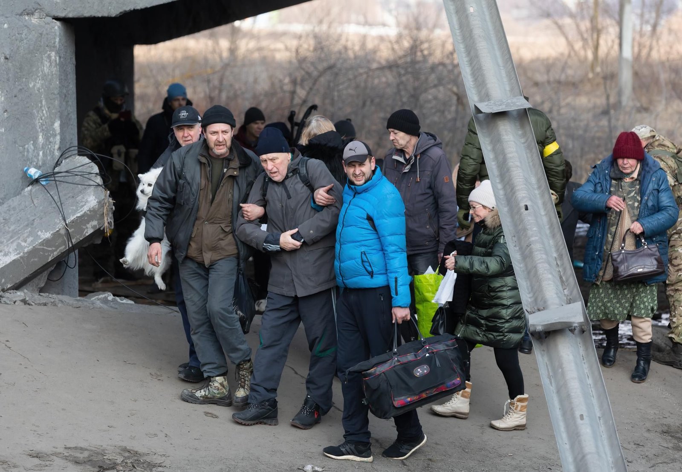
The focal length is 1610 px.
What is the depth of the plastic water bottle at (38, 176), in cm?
1341.4
